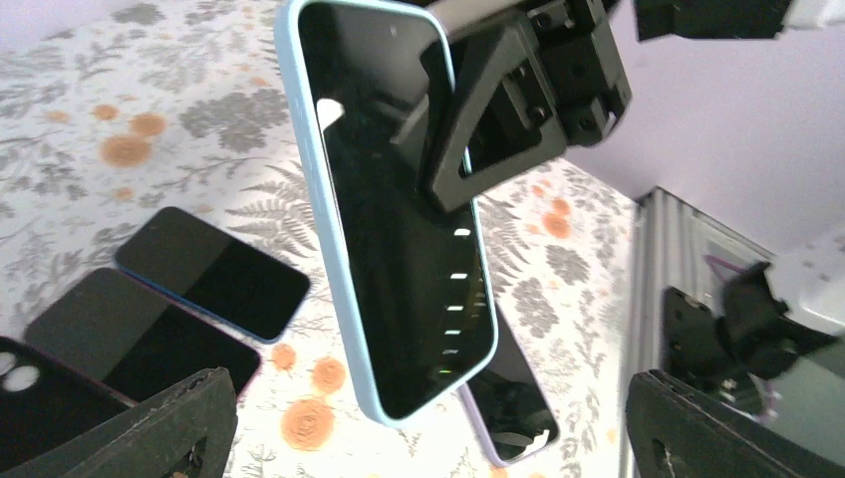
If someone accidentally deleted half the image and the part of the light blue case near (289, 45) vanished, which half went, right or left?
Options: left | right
left
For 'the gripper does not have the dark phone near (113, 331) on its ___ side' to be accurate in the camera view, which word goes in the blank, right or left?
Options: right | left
right
